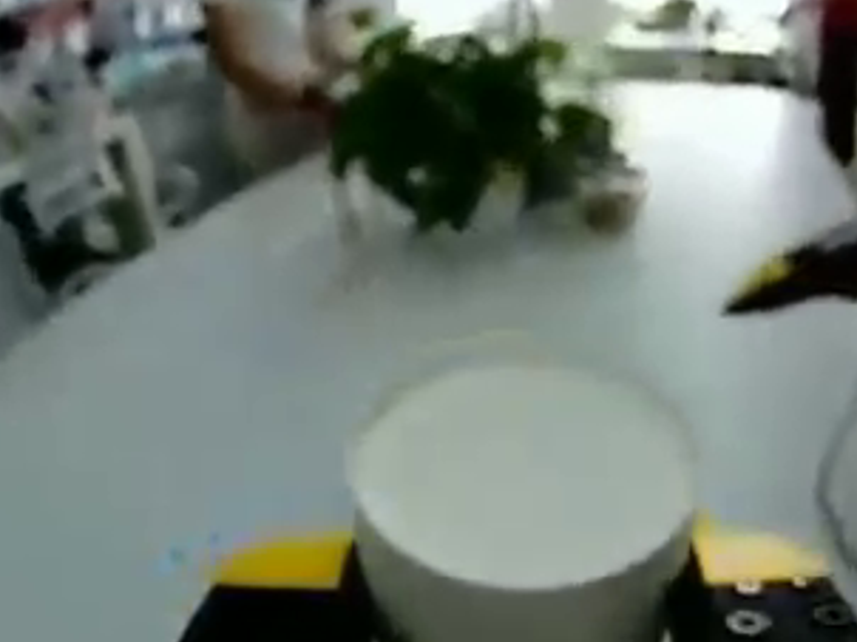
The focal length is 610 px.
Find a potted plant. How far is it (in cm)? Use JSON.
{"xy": [458, 132], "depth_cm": 68.6}
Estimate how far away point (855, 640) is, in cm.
6.3
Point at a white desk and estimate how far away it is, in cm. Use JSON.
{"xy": [188, 401], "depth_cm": 57.0}
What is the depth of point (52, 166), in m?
2.074
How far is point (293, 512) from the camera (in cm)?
43.6
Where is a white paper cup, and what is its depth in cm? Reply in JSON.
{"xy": [520, 578], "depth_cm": 7.5}
